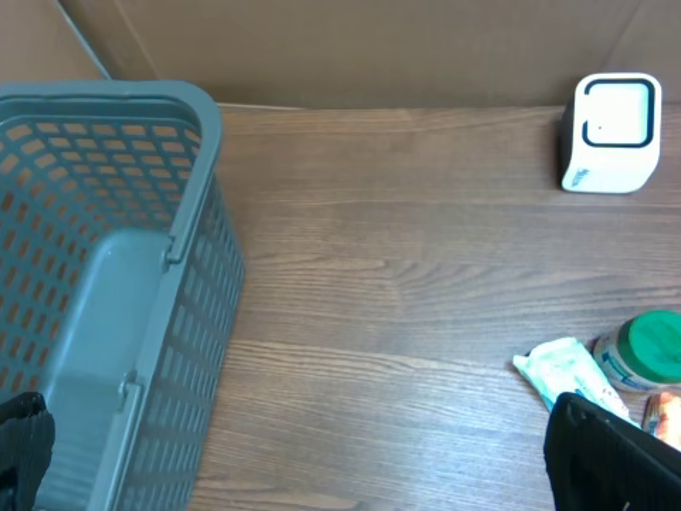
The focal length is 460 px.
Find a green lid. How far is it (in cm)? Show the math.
Position in the image: (664, 342)
Endpoints: (665, 311), (665, 382)
Apparent span = 382 - 311 = 71 px
True span ≈ 6.6 cm
Depth = focal length × true span / apparent span = 460 × 6.6 / 71 = 42.8 cm
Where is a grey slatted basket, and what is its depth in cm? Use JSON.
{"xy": [50, 281], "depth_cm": 59.4}
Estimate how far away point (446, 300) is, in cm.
56.4
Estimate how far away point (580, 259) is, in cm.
55.2
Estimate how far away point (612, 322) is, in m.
0.52
